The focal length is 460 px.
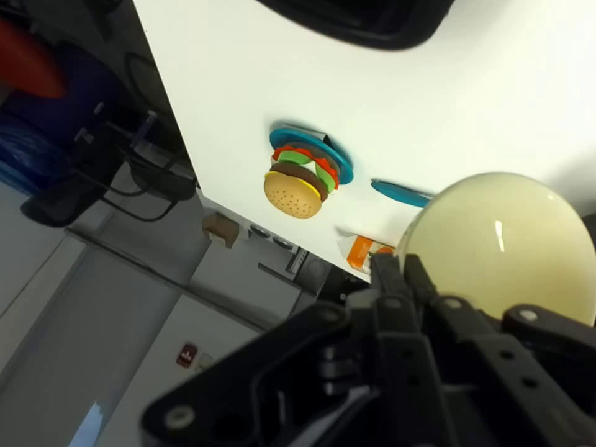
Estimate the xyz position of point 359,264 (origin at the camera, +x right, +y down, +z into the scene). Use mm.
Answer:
(87, 58, 638)

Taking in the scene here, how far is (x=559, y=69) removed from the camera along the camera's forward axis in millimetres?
245

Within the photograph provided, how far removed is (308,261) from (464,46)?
2.309 meters

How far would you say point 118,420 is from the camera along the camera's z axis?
2.519m

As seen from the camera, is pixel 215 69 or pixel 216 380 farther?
pixel 215 69

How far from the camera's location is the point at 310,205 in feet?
1.509

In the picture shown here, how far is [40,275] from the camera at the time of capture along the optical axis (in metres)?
2.471

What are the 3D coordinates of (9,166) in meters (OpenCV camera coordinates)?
(-1.187, -0.234, 1.905)

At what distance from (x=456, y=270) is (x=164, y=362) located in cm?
265.0

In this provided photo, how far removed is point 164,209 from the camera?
2.616 m

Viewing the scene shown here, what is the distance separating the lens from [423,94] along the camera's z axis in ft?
1.039

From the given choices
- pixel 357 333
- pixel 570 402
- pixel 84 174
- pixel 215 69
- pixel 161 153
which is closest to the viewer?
pixel 570 402

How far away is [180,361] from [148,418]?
8.896 ft

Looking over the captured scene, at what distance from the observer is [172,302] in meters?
2.636

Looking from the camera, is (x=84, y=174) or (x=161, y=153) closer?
(x=84, y=174)

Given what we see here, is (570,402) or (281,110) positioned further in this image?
(281,110)

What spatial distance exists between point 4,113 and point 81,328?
1.223 meters

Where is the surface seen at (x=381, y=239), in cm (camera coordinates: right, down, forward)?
(11.6, 2.2, 63.0)

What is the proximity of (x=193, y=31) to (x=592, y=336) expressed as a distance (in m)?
0.369

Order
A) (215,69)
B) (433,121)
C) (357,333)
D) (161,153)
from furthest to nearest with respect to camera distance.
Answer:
(161,153)
(215,69)
(433,121)
(357,333)

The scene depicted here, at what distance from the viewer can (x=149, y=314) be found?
2605 millimetres

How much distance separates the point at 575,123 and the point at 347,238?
399 millimetres

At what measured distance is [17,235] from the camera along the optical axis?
231.7cm
